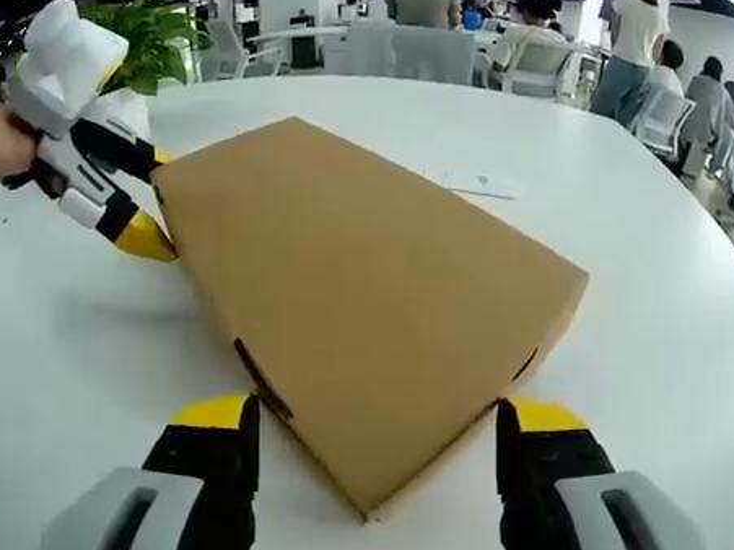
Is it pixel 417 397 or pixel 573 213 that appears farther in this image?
pixel 573 213

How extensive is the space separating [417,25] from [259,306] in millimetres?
2660

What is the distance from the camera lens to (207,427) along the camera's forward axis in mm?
85

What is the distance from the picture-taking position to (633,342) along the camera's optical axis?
22.7 centimetres

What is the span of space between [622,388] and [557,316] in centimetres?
14.6

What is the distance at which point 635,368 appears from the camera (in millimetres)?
209

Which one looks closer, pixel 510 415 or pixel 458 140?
pixel 510 415

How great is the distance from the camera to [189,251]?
16.6 centimetres

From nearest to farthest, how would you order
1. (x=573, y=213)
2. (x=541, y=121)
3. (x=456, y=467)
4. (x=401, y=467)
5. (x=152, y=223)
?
(x=401, y=467)
(x=456, y=467)
(x=152, y=223)
(x=573, y=213)
(x=541, y=121)

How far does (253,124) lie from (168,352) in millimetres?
491

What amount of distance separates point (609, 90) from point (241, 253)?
8.452ft

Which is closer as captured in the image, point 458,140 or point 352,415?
point 352,415

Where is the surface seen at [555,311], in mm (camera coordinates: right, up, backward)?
(84, -18, -137)

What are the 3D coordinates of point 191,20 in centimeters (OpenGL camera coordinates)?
(-33.8, 47.9, -45.4)

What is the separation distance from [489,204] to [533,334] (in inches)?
10.78

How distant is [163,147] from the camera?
51.8cm

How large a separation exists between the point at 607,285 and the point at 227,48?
9.345 feet

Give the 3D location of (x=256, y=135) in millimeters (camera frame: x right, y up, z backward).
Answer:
(-98, 122, -274)

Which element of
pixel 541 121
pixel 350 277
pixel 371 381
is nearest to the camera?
pixel 371 381

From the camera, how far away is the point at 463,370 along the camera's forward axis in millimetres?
120

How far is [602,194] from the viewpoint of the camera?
403 millimetres

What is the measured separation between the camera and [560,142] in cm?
54.2

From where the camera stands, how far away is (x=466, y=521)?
14.9cm
